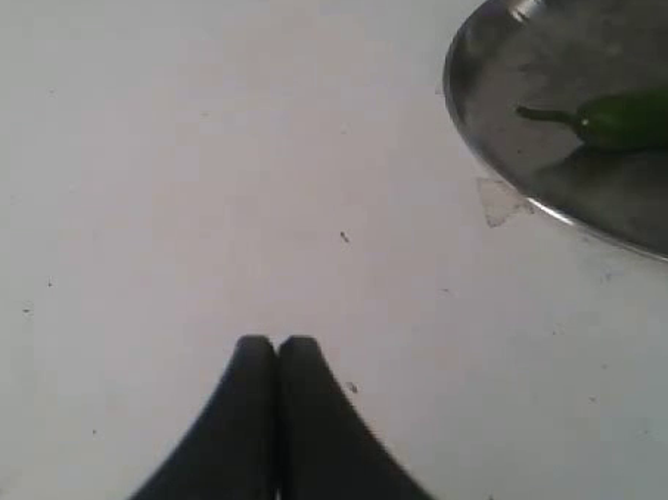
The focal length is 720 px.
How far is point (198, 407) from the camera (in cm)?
25.3
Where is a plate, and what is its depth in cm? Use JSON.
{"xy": [624, 199], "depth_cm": 29.9}
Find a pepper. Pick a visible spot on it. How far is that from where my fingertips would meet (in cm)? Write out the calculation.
Where the fingertips would meet: pixel (278, 389), depth ≈ 12.0 cm
Pepper: pixel (667, 109), depth ≈ 30.6 cm
Forward = object depth - fingertip depth = 30.6 - 12.0 = 18.6 cm
Right of the fingertips ≈ 16.5 cm
Down from the fingertips ≈ -6.8 cm
Distance = √(forward² + right² + down²) = √(18.6² + 16.5² + (-6.8)²) = 25.8 cm
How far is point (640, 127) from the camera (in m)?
0.309
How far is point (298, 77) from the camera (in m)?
0.412
